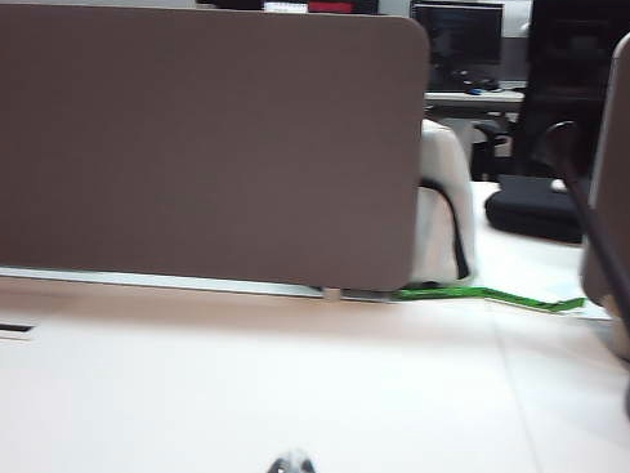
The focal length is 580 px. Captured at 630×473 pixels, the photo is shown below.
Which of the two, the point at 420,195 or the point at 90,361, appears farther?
the point at 420,195

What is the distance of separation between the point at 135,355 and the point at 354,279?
10.48 inches

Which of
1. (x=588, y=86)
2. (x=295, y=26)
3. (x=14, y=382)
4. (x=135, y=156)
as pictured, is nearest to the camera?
(x=14, y=382)

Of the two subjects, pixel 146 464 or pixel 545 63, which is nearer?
pixel 146 464

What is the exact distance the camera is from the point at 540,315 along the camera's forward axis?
2.346ft

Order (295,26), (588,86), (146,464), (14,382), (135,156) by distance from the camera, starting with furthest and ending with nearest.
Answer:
(588,86), (135,156), (295,26), (14,382), (146,464)

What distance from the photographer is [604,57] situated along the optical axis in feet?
8.99

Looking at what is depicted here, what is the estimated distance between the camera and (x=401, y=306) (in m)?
0.73

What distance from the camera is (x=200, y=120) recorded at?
681 millimetres

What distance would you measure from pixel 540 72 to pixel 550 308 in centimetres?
252.8

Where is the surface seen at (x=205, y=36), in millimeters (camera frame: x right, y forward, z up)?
(-119, 647, 218)

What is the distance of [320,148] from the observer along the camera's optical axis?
67.3 cm

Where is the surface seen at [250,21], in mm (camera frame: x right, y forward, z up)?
(-69, 634, 231)

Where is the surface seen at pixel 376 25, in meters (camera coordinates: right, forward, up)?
(0.066, 0.618, 0.224)

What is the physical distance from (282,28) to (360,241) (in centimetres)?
25.7

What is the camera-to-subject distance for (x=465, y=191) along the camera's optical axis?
0.76 meters

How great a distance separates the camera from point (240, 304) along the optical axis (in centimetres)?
73.0

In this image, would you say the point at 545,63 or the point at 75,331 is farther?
the point at 545,63

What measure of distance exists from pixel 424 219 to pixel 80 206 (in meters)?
0.43

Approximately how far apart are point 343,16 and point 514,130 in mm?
2844

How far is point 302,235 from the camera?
28.10 inches

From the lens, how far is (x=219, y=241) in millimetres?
732

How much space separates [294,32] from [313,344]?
33.8 centimetres
